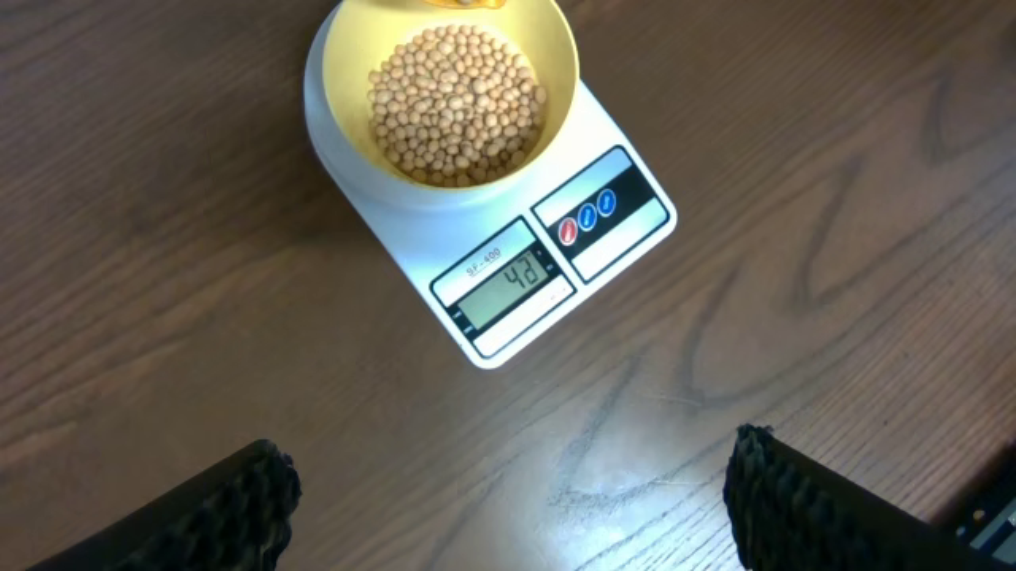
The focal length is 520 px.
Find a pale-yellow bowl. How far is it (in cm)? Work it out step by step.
Position in the image: (375, 24)
Opposite edges: (326, 95), (573, 95)
Span in pixels = 573 - 326 = 247 px
True span ~ 11.6 cm
Depth = focal length * true span / span in pixels = 520 * 11.6 / 247 = 24.4 cm
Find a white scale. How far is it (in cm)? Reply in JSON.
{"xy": [505, 256], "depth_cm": 29.5}
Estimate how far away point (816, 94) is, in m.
0.342
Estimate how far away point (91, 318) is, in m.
0.298
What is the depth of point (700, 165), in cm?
33.1
